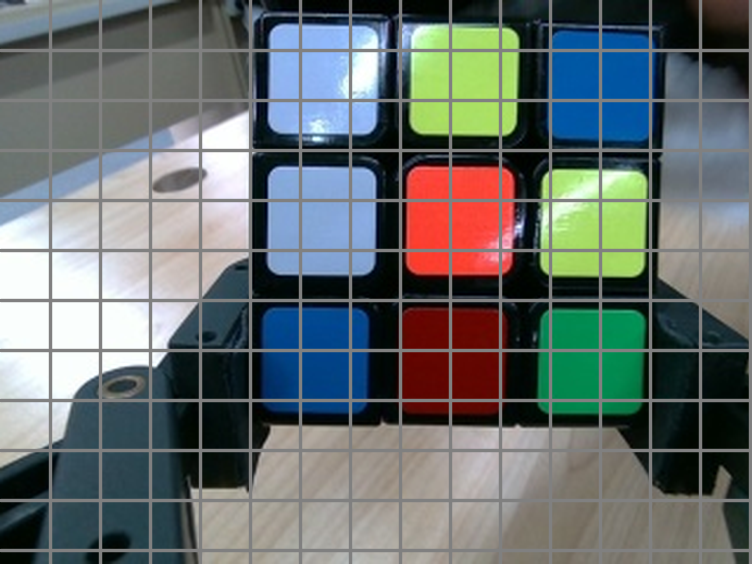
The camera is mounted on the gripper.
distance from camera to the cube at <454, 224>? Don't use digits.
seven centimetres
